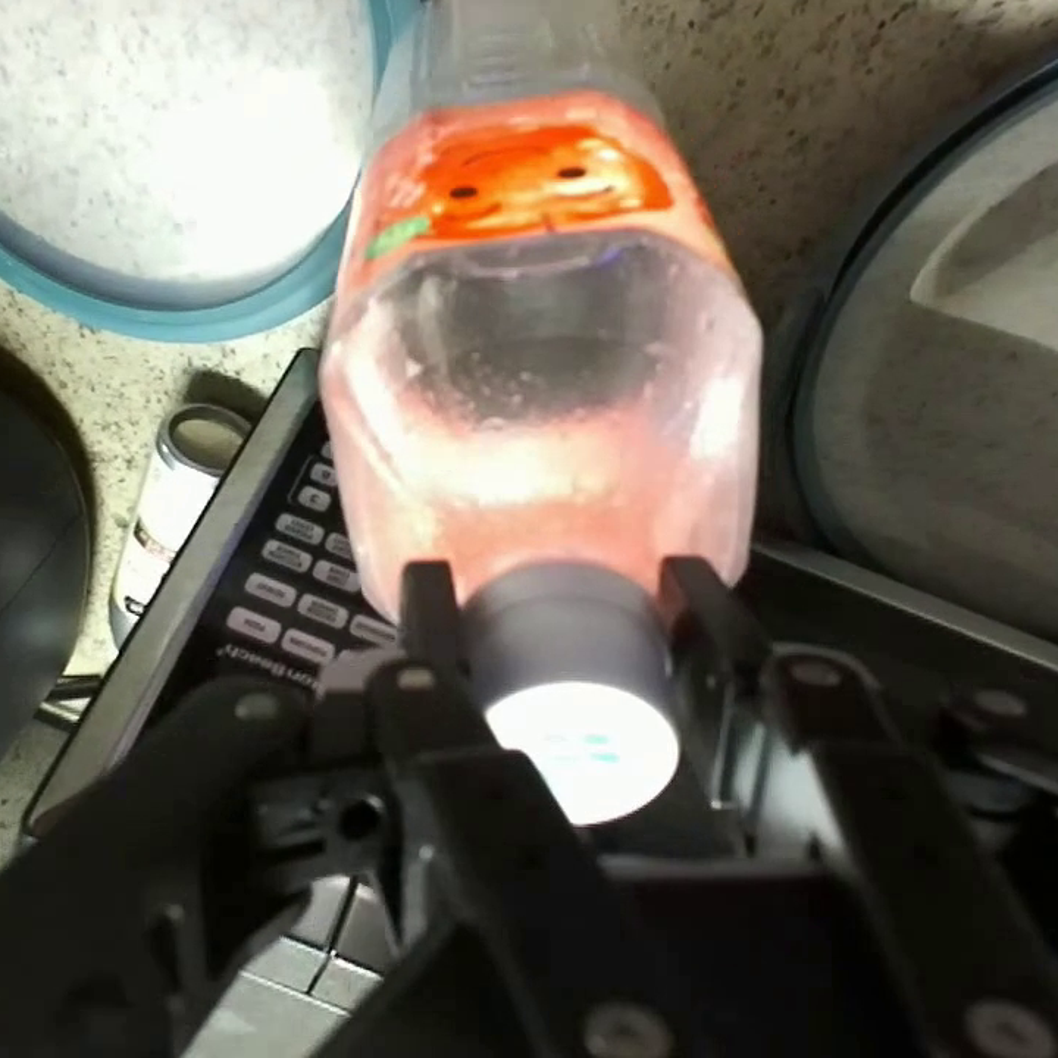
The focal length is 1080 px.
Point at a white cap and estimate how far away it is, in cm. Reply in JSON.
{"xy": [600, 739], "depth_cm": 15.0}
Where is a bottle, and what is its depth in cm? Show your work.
Location: (541, 365)
Edge pixels: (325, 402), (755, 418)
Size in pixels = √((755 - 325)² + (418 - 402)²) = 430 px
Real size ≈ 7.2 cm
Distance = focal length × real size / size in pixels = 1080 × 7.2 / 430 = 18.1 cm
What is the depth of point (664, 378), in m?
0.173
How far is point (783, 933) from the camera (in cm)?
8.9
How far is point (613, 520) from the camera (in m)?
0.170
